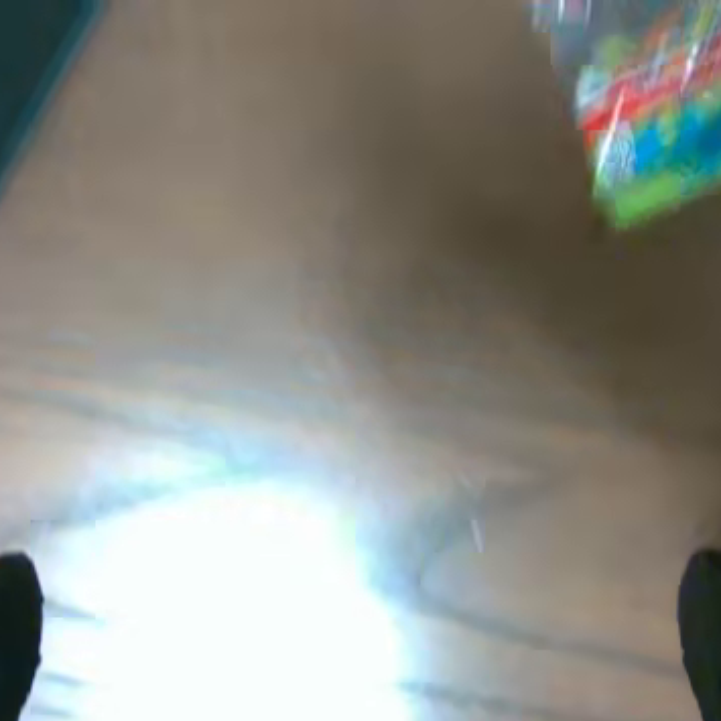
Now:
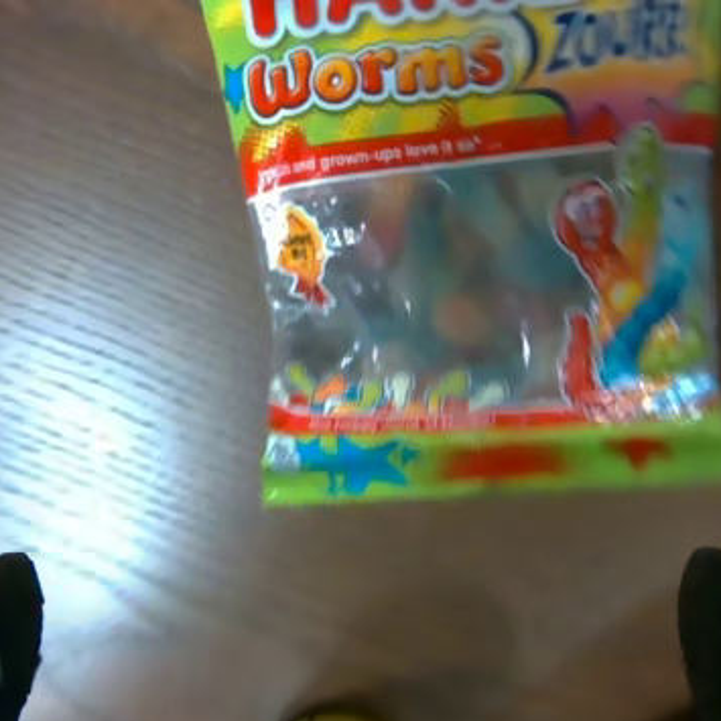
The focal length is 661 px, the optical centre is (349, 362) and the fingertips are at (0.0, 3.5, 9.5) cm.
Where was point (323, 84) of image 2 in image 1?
out of view
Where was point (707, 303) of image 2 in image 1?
out of view
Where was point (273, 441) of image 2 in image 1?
[604, 153]
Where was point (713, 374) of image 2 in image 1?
out of view
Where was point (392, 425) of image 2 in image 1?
out of view
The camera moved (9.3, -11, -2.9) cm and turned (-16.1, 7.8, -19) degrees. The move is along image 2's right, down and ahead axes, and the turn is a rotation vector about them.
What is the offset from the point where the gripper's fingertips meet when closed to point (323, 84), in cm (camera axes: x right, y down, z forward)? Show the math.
In image 1: out of view, so can't triangulate
Depth by eye ≈ 16.4 cm
Right of the camera = (x - centre x) · depth / focal length = (323 - 349) · 16.4 / 661 = -0.6 cm
Down from the camera = (y - centre y) · depth / focal length = (84 - 362) · 16.4 / 661 = -6.9 cm
Offset = (right, down, depth) - fingertips = (-0.6, -6.9, 16.4) - (0.0, 3.5, 9.5) = (-0.6, -10.4, 6.9) cm
Between the fingers? no
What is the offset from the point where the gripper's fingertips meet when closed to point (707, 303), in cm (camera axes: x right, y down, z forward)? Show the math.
In image 1: out of view, so can't triangulate
Depth by eye ≈ 18.5 cm
Right of the camera = (x - centre x) · depth / focal length = (707 - 349) · 18.5 / 661 = 10.0 cm
Down from the camera = (y - centre y) · depth / focal length = (303 - 362) · 18.5 / 661 = -1.7 cm
Offset = (right, down, depth) - fingertips = (10.0, -1.7, 18.5) - (0.0, 3.5, 9.5) = (10.0, -5.2, 9.0) cm
Between the fingers? no
